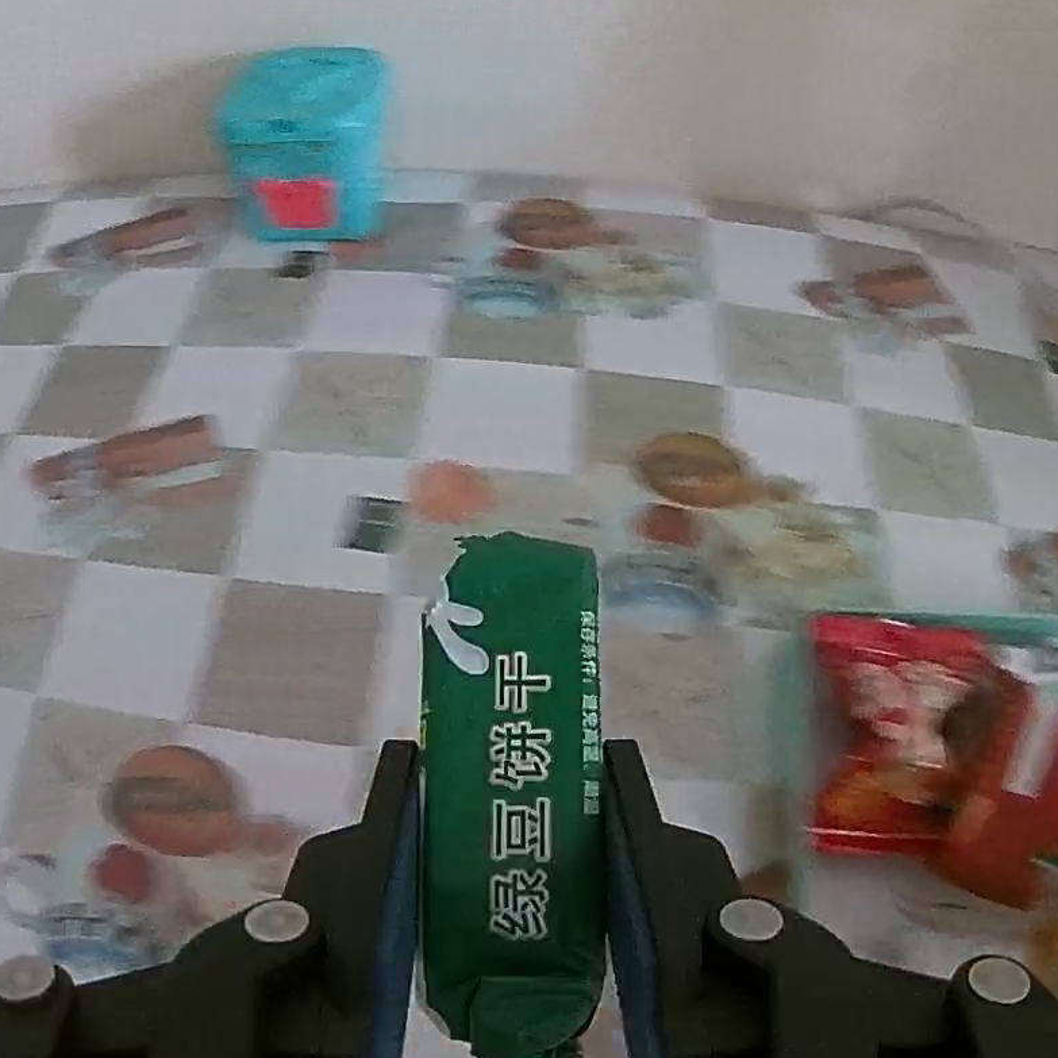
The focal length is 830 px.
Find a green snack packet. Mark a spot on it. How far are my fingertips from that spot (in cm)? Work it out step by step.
Where the fingertips would meet: pixel (499, 770), depth ≈ 13.1 cm
Green snack packet: pixel (515, 957), depth ≈ 9.7 cm
Forward = object depth - fingertip depth = 9.7 - 13.1 = -3.4 cm
Right of the fingertips ≈ 0.2 cm
Down from the fingertips ≈ 1.7 cm
Distance = √(forward² + right² + down²) = √((-3.4)² + 0.2² + 1.7²) = 3.8 cm
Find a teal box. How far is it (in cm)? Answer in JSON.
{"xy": [297, 115], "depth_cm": 34.4}
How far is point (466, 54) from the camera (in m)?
0.389
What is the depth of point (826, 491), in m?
0.338
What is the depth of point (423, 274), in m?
0.404
